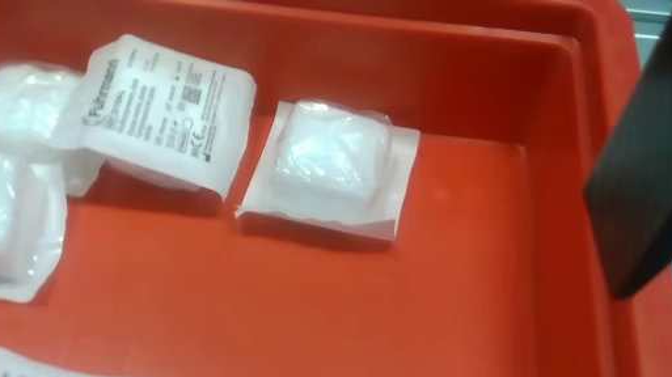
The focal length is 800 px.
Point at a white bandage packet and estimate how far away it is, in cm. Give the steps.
Pixel: (334, 166)
Edges: (263, 155), (406, 185)
Span in the image = √((406 − 263)² + (185 − 155)²) = 146 px
True span ≈ 6.9 cm
Distance from the camera = focal length × true span ÷ span in the image = 800 × 6.9 ÷ 146 = 37.8 cm
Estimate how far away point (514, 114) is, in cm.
38.1
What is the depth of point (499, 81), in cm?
36.8
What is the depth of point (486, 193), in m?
0.380
